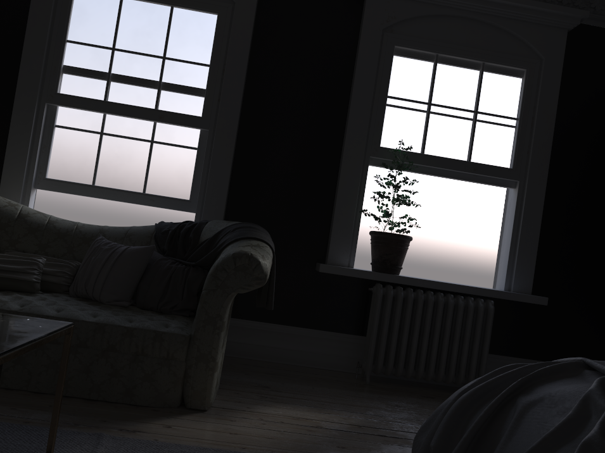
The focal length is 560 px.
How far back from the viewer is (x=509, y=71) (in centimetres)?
506

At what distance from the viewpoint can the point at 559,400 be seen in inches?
81.6

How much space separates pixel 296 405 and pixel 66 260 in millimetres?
1911

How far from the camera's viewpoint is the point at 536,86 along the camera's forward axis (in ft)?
16.6

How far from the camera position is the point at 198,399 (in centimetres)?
319

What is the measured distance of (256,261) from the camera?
322 cm

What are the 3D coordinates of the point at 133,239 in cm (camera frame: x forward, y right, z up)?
(418, -126, -10)

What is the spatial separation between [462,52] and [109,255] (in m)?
3.45

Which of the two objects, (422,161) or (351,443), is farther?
(422,161)

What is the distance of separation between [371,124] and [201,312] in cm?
249

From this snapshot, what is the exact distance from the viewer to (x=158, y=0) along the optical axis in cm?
481

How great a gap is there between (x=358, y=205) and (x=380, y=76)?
1152 mm

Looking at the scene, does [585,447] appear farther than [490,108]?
No

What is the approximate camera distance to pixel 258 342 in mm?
4870

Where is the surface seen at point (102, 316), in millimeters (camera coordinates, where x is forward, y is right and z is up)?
(3294, -1176, -527)

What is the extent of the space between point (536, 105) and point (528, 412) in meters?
3.65

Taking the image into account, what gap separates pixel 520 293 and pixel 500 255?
0.52 m

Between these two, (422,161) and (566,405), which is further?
(422,161)

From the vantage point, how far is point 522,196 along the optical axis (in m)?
5.03

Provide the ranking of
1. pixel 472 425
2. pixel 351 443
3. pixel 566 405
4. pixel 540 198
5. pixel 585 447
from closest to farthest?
pixel 585 447
pixel 566 405
pixel 472 425
pixel 351 443
pixel 540 198

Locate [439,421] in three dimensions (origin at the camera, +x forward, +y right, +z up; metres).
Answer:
(2.40, 0.59, -0.84)

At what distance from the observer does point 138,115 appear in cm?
477

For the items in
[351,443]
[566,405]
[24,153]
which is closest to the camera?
[566,405]
